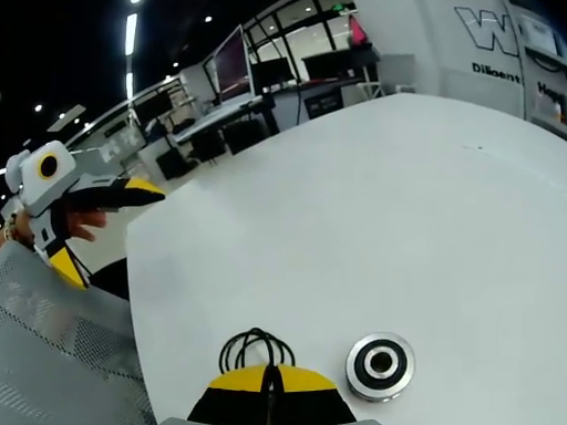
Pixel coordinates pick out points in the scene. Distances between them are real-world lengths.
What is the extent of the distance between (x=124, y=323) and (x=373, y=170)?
38.7 centimetres

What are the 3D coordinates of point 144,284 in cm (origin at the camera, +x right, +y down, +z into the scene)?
(-17.7, 8.7, 25.0)

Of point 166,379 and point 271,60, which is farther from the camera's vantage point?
point 271,60

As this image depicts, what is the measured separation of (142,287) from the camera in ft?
0.811

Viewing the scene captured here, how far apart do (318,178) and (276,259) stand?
15.8 cm

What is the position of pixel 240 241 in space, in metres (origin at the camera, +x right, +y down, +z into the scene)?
(-0.048, 0.033, 0.263)

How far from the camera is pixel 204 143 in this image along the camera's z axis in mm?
3080

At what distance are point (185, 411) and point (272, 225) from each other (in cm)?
21.1

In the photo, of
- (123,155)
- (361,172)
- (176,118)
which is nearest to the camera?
(361,172)

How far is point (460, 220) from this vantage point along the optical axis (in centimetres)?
19.4

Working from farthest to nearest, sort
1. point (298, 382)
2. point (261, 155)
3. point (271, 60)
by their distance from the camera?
point (271, 60) > point (261, 155) > point (298, 382)

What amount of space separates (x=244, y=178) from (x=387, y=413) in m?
0.393

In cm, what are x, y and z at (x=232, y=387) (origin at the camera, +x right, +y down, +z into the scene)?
(-1.9, 6.5, 6.8)

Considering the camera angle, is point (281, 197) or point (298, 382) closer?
point (298, 382)

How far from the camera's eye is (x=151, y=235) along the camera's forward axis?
0.355 metres

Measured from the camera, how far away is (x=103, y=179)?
0.210 meters

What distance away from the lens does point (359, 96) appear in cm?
191.1

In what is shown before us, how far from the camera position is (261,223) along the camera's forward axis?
0.282m

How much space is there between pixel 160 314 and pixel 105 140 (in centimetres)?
538.1

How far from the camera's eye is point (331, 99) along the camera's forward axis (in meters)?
1.875

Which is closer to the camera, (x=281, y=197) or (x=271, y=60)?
(x=281, y=197)

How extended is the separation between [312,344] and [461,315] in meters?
0.113

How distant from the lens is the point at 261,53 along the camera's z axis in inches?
144.34
